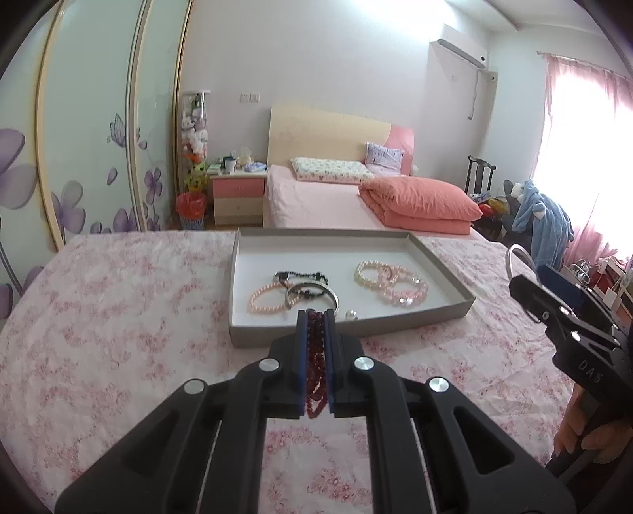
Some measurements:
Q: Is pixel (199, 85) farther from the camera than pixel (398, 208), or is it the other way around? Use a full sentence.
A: When pixel (199, 85) and pixel (398, 208) are compared by camera distance, the farther is pixel (199, 85).
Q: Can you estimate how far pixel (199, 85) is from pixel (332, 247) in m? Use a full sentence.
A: Pixel (332, 247) and pixel (199, 85) are 2.144 metres apart.
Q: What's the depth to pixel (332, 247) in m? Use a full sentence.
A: Pixel (332, 247) appears at a camera distance of 0.423 metres.
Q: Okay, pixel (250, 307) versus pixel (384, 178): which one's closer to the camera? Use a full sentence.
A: Between pixel (250, 307) and pixel (384, 178), the one that comes first in depth is pixel (250, 307).
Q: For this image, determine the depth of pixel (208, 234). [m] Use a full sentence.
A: In camera coordinates, pixel (208, 234) has a depth of 0.417 metres.
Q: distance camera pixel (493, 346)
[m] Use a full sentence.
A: Relative to the camera, pixel (493, 346) sits at a depth of 0.256 metres.
